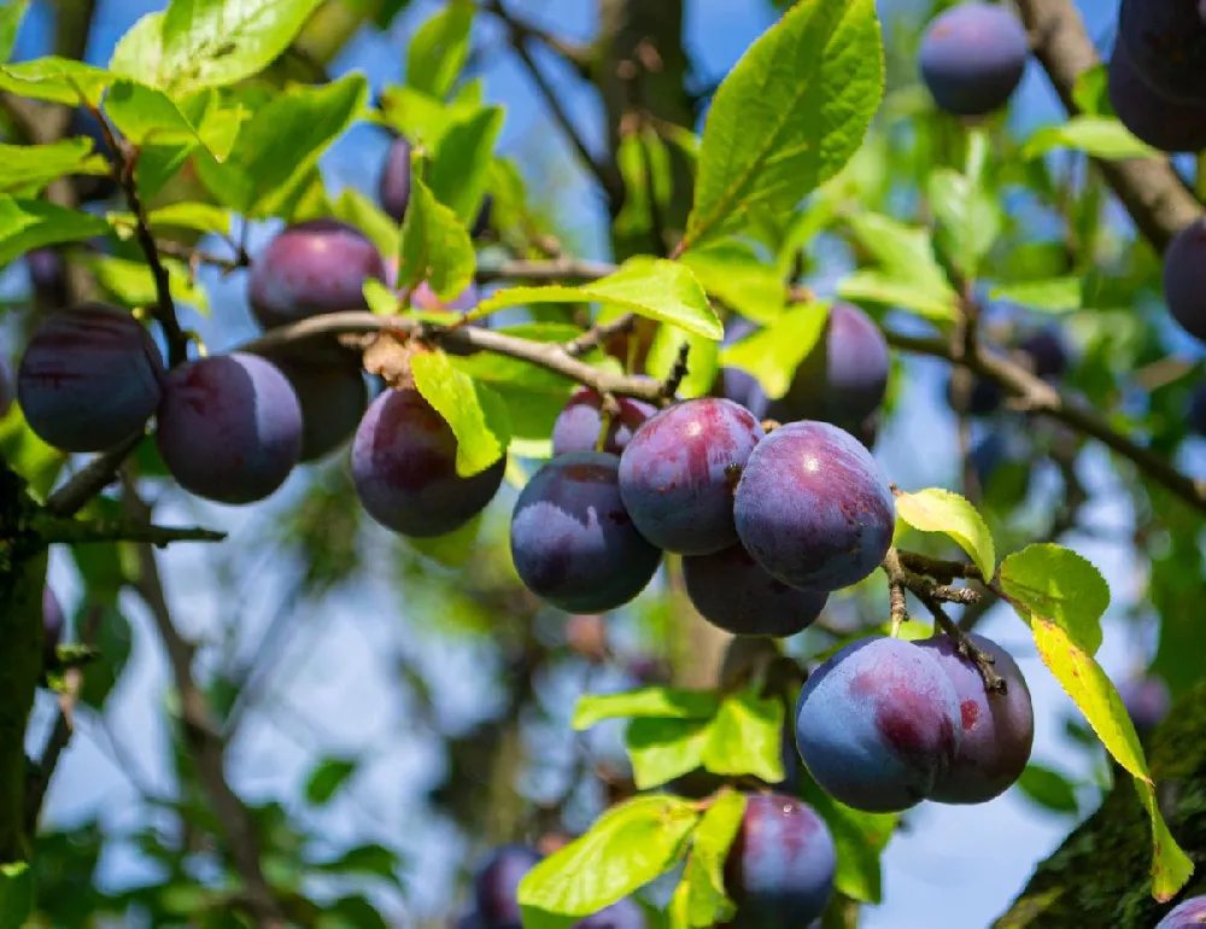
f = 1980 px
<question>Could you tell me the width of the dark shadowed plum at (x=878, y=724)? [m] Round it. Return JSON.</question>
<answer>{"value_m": 0.04}</answer>
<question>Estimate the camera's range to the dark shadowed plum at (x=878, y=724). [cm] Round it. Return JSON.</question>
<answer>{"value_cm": 46}</answer>
